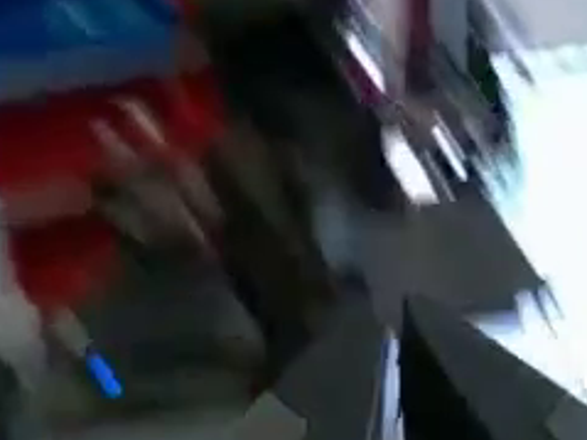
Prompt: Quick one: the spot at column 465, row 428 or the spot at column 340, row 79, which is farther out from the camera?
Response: the spot at column 340, row 79

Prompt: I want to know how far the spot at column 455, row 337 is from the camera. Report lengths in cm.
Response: 8.8 cm

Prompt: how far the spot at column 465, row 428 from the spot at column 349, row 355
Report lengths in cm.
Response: 1.6 cm

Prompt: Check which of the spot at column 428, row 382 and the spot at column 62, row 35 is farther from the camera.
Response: the spot at column 62, row 35

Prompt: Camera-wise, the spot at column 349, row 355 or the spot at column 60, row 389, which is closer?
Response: the spot at column 349, row 355

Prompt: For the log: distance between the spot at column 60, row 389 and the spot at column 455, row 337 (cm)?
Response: 118.7 cm

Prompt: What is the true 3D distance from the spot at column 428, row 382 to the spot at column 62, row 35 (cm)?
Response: 238.4 cm

